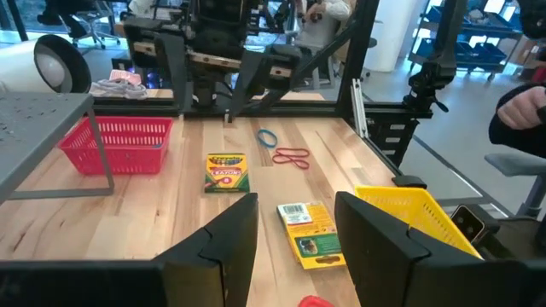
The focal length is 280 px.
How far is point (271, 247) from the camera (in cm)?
35.9
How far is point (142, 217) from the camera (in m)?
0.381
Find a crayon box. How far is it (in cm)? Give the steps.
Location: (226, 173)
Endpoints: (206, 173), (246, 173)
Apparent span = 246 − 206 = 40 px
Physical span ≈ 6.9 cm
Depth = focal length × physical span ÷ apparent span = 280 × 6.9 ÷ 40 = 48.3 cm
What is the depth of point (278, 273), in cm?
32.8
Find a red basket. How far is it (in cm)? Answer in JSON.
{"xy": [133, 136], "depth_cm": 52.5}
